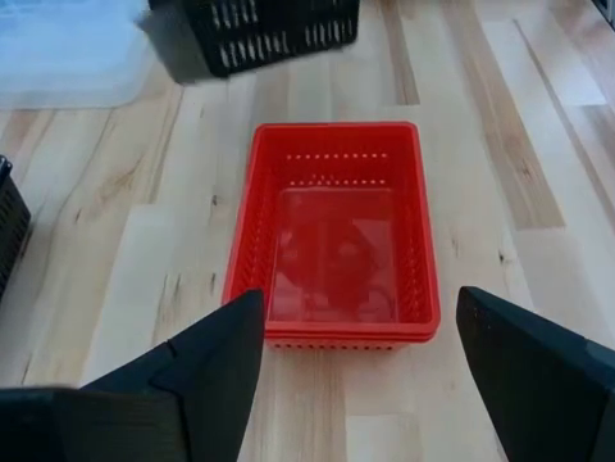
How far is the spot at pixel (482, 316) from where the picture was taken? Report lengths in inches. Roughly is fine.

4 in.

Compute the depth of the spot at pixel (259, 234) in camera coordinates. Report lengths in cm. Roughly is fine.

28 cm.

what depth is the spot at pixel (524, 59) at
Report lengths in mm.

438 mm.

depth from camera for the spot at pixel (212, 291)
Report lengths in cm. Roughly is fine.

31 cm.

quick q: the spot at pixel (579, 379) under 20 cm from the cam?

Yes.

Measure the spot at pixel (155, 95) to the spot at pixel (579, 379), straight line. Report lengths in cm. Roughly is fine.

47 cm.

